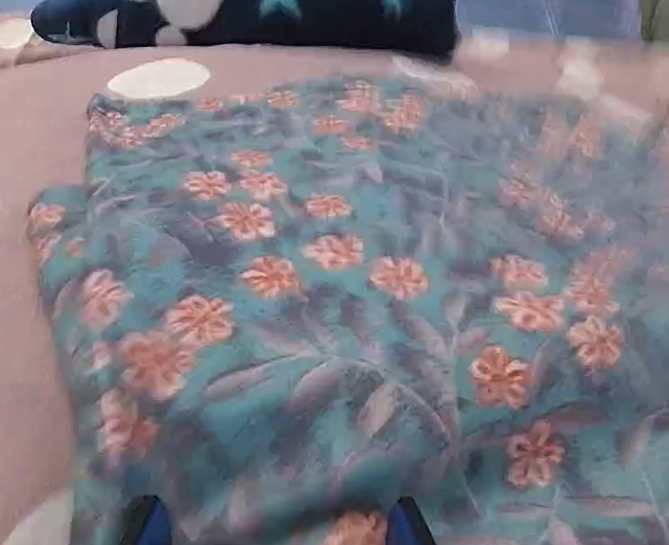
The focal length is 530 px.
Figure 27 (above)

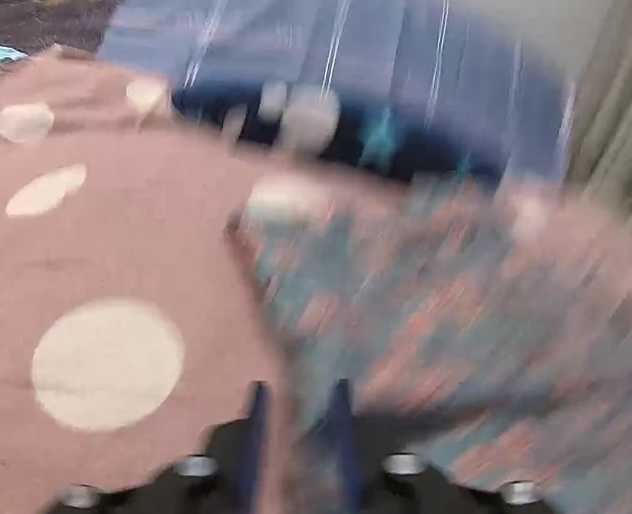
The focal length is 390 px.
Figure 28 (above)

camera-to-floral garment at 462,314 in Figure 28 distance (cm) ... 26
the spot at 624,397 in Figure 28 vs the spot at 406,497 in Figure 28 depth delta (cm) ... 19
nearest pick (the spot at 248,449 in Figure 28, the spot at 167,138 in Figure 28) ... spot at 248,449 in Figure 28
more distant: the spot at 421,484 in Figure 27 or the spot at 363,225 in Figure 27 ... spot at 363,225 in Figure 27
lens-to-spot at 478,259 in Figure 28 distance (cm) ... 34
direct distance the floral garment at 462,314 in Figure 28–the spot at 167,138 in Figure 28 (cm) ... 32
